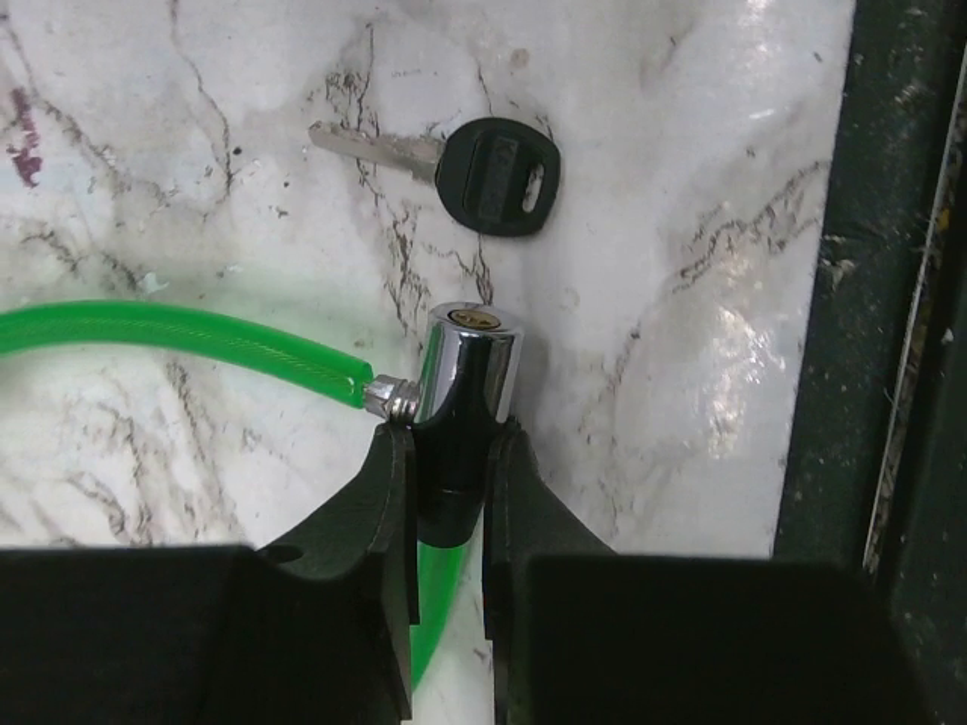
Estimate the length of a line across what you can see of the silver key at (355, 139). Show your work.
Physical size ~ 3.4 cm
Edges: (311, 127), (437, 163)
Apparent size = sqrt((437 - 311)**2 + (163 - 127)**2) = 131 px
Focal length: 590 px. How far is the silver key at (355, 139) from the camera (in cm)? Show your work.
Depth = focal length * physical size / apparent size = 590 * 3.4 / 131 = 15.3 cm
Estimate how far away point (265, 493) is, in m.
0.181
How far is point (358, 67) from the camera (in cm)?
14.2
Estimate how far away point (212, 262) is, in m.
0.163
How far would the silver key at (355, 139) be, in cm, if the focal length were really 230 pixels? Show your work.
Depth = focal length * physical size / apparent size = 230 * 3.4 / 131 = 6.0 cm
